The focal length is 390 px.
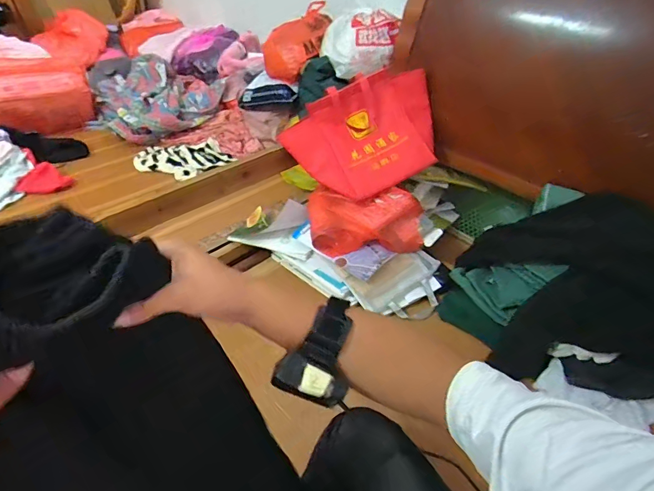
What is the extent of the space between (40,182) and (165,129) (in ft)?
1.44

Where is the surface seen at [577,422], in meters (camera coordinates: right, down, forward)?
(0.186, 0.132, 0.294)

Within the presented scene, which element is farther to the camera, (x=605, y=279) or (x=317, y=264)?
(x=317, y=264)

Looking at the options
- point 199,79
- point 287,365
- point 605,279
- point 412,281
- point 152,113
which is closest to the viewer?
point 287,365

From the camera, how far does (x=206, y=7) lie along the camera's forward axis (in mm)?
1884

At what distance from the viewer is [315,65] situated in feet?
3.80

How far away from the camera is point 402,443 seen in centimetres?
61.6

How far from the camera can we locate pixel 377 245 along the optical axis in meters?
1.00

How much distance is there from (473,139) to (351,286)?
531 millimetres

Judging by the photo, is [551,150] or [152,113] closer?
[551,150]

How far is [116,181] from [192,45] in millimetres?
705

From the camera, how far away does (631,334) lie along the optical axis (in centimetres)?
84.6

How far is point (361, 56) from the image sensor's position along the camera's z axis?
110.9 cm

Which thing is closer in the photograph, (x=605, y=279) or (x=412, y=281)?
(x=605, y=279)

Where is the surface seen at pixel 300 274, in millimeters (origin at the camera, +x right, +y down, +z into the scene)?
(-70, 76, 1053)

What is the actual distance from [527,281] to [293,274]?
564 millimetres

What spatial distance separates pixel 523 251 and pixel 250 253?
0.70 meters

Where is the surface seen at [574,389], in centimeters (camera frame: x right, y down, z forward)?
(49.4, 28.8, 78.9)

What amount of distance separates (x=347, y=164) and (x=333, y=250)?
0.734ft

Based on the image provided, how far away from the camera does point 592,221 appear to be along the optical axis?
851 millimetres

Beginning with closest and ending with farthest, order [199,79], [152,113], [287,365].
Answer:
[287,365]
[152,113]
[199,79]

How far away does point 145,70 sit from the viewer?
5.216 feet

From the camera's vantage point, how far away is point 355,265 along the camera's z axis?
97.2 centimetres
